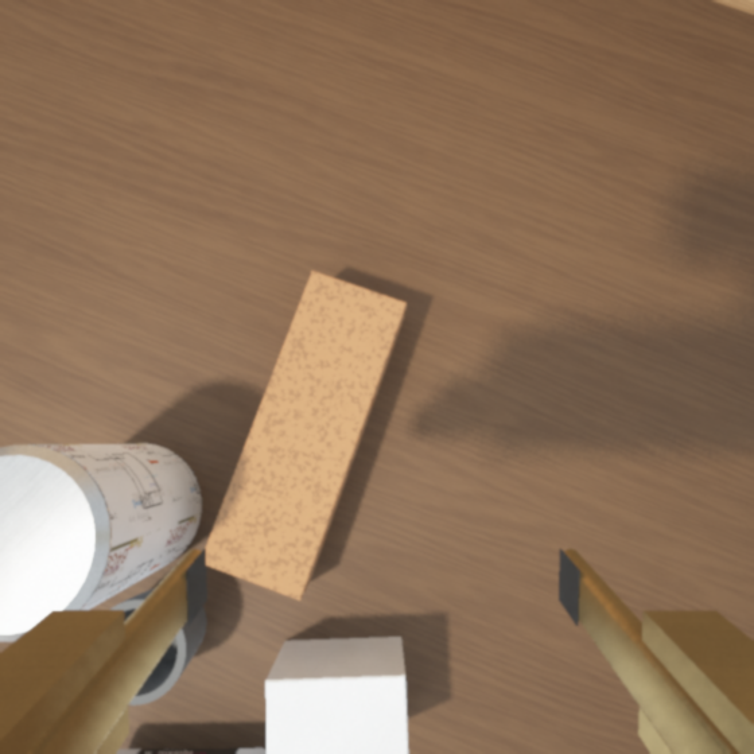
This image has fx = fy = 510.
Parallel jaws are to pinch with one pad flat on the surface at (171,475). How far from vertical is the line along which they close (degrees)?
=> 90 deg
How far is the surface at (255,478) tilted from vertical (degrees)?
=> 90 deg
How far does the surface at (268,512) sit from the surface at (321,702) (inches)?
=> 4 inches
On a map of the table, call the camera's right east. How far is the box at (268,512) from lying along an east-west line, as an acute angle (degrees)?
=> 70 deg
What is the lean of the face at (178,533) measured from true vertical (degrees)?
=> 0 deg
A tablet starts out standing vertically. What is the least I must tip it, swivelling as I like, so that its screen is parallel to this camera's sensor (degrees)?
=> 83 deg
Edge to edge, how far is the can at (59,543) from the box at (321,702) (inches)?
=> 3 inches
